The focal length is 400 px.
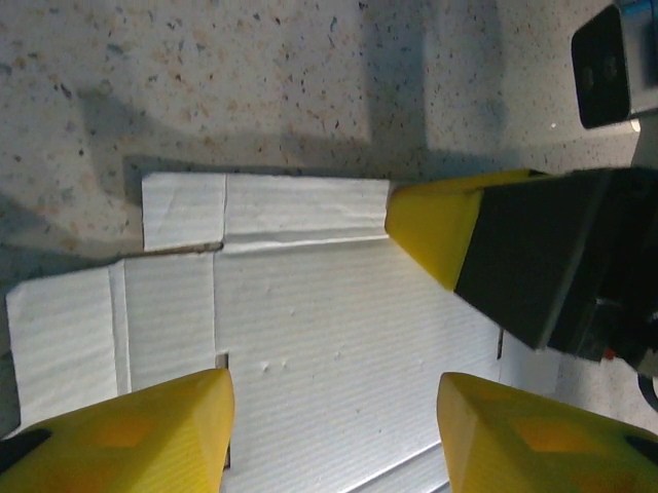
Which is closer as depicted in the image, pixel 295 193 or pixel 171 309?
pixel 171 309

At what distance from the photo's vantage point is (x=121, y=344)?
5.24 inches

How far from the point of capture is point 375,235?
0.193 metres

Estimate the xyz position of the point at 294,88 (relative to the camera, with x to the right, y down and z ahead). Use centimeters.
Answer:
(-1.4, -6.2, 15.8)

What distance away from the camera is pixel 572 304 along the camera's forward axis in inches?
5.04

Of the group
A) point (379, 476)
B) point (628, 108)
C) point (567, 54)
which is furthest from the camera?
point (567, 54)

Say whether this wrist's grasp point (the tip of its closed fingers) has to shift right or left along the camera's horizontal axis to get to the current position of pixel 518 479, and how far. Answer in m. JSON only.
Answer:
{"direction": "right", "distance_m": 0.025}

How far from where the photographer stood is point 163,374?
0.468 ft

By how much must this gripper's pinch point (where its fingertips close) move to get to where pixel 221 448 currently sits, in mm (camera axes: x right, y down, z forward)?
(-24, 9, -7)

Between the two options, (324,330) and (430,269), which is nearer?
(430,269)

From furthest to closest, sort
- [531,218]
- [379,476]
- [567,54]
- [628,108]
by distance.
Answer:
[567,54] → [379,476] → [628,108] → [531,218]

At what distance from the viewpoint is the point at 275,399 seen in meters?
0.172

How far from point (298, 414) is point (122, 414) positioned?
122mm

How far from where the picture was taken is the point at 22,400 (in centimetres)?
11.9

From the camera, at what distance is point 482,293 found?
0.128 meters

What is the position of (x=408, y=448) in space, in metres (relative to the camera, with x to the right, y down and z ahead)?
(0.046, 0.117, 0.230)

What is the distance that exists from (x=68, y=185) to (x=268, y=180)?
6.7 cm

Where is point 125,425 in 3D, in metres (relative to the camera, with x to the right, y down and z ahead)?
(-0.036, 0.032, 0.071)

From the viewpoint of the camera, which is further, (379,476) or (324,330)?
(379,476)

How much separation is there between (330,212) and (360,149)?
3.2 centimetres

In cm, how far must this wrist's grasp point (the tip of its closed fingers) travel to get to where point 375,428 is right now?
13.6

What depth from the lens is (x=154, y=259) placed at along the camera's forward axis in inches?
5.33

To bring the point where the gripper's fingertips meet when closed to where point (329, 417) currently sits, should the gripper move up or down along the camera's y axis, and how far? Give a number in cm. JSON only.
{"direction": "down", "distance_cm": 4.8}

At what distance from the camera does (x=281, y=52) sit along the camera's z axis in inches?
6.00

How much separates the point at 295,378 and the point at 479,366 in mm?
144

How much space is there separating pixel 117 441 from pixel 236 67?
123 millimetres

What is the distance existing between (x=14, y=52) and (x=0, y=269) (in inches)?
2.35
